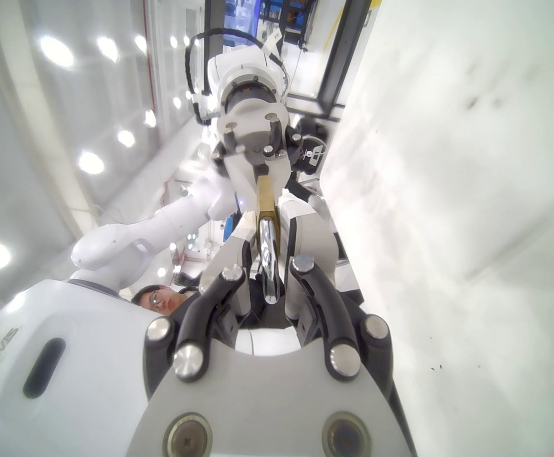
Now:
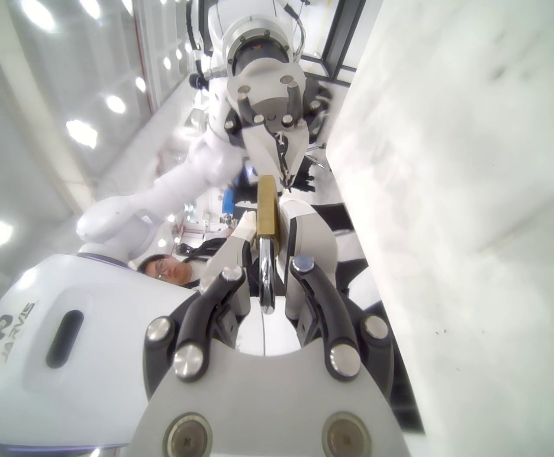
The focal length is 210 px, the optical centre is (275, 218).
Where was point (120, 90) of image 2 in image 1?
[132, 124]
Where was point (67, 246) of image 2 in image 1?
[64, 272]
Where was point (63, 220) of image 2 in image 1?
[65, 246]
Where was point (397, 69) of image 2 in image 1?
[380, 106]
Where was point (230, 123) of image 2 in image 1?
[217, 154]
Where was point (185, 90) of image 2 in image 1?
[192, 126]
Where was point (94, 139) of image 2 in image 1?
[101, 169]
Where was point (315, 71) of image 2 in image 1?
[312, 109]
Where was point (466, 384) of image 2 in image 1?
[464, 424]
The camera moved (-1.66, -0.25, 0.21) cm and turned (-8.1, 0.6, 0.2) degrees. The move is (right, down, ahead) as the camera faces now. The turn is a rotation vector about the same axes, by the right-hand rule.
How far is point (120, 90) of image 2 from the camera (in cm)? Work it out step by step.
In image 1: (132, 124)
Lens distortion: too large to triangulate
Estimated depth ~ 383.9 cm
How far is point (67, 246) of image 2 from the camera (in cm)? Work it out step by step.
In image 1: (64, 272)
Lens distortion: too large to triangulate
Estimated depth ~ 344.5 cm
